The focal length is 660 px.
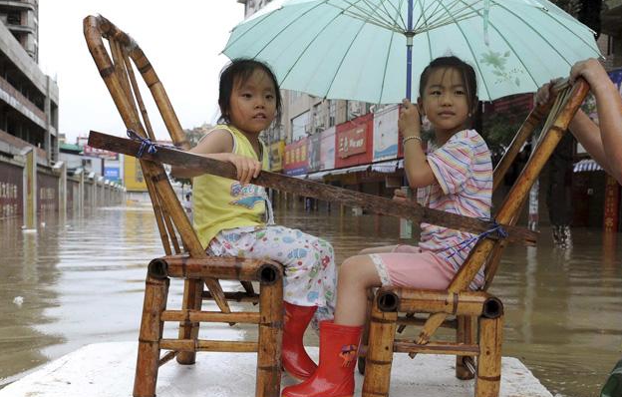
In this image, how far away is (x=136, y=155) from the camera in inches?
87.4

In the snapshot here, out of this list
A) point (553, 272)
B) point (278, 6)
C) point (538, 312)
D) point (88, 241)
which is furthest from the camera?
point (88, 241)

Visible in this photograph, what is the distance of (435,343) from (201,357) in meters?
1.25

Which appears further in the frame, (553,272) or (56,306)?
(553,272)

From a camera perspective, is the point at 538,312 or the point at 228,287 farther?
the point at 228,287

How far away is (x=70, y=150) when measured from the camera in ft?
241

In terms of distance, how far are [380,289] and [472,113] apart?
0.95 m

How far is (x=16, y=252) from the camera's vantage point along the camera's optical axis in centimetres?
1031

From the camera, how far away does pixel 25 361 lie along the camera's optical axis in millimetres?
3527

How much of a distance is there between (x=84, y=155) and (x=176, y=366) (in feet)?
274

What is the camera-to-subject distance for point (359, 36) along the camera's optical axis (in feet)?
11.7

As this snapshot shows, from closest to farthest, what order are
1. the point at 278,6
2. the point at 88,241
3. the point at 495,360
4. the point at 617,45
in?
the point at 495,360, the point at 278,6, the point at 88,241, the point at 617,45

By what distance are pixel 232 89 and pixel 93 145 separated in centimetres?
65

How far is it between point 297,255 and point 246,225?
0.89 feet

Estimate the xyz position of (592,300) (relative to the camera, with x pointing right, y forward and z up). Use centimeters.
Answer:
(254, 570, -92)

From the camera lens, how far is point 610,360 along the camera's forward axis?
3525 mm

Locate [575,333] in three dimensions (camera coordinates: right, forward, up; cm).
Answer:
(179, 428, -91)

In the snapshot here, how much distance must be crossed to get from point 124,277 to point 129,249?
409 cm

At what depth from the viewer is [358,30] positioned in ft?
11.6

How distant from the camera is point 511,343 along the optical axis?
4.03 m

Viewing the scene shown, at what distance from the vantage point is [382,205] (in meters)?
2.26

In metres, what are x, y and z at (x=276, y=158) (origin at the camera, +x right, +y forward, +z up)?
(-1.89, 37.63, 2.24)

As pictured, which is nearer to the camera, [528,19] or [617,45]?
[528,19]
